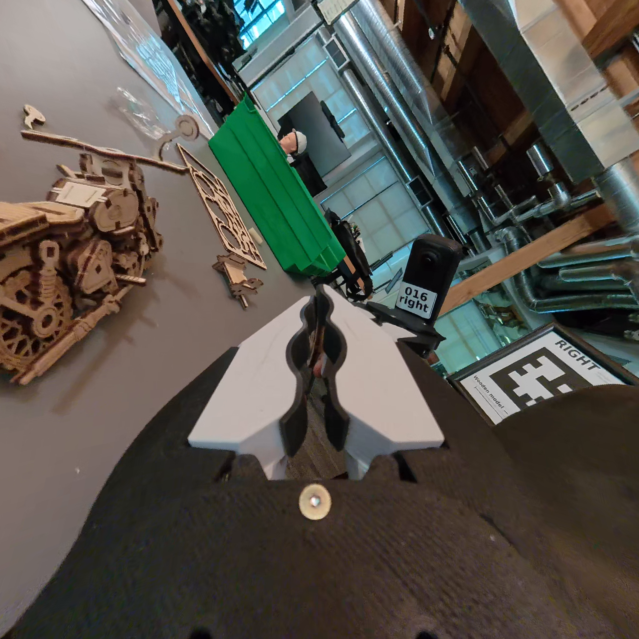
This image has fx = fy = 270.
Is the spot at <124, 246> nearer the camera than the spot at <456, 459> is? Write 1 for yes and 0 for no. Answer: 0
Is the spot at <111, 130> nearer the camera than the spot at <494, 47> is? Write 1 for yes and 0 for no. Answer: 1
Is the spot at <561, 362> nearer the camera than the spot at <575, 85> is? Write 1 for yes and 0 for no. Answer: 1
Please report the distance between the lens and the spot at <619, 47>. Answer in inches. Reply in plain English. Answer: Its depth is about 83.5 inches.
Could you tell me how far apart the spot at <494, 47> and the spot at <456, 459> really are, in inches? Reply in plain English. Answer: They're about 130.8 inches apart.
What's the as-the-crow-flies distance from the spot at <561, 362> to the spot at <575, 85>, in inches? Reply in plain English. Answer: It comes to 96.2 inches.
